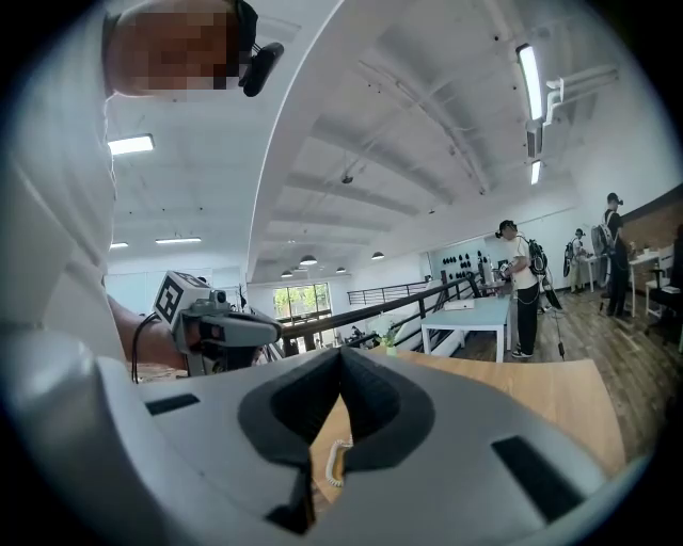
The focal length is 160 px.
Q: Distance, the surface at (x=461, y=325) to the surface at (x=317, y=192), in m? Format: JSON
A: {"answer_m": 4.0}
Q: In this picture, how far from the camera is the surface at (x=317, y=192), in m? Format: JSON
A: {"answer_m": 3.9}
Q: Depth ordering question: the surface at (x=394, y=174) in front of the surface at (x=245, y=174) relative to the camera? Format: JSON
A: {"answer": false}
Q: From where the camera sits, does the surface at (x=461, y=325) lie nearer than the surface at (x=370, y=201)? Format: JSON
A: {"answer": true}
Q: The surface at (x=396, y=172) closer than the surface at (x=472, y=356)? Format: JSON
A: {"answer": false}
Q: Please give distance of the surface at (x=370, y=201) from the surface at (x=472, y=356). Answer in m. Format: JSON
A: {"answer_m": 4.5}
